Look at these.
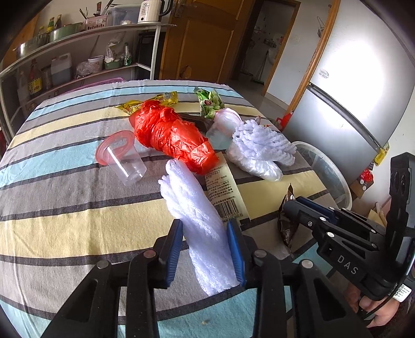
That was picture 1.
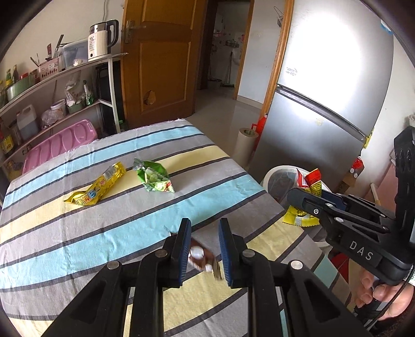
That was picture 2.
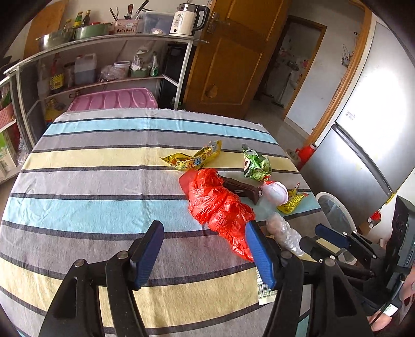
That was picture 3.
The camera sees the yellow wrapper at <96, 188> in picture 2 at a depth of 7.8 inches.
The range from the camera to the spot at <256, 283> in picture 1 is 2.5 inches.
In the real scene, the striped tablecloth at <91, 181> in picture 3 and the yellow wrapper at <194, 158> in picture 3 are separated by 6.0 inches, point to point.
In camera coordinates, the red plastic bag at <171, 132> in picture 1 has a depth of 5.9 inches.
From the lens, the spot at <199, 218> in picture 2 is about 8.5 inches away.
